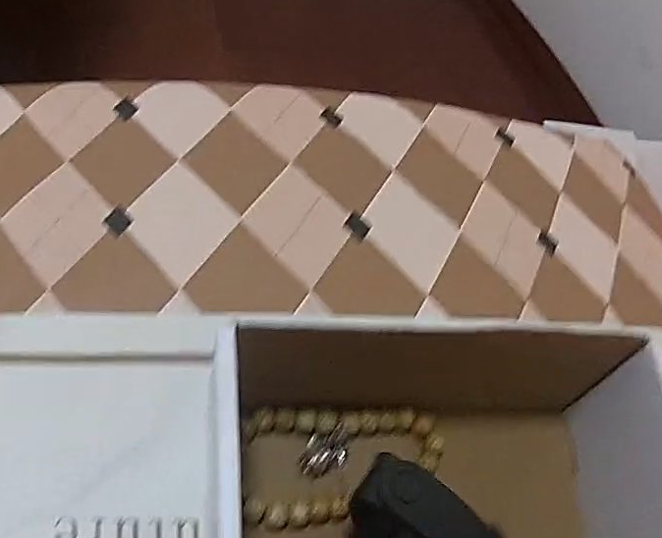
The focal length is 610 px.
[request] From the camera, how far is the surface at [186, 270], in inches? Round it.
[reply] It's 11 in away.
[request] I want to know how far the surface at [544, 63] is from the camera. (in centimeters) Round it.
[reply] Somewhere near 131 cm.
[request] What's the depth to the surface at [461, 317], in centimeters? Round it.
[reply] Estimated at 30 cm.
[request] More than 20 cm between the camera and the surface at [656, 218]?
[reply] yep
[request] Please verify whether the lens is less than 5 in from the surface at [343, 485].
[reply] nope
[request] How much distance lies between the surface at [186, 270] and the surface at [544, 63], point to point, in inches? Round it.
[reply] The distance is about 51 in.
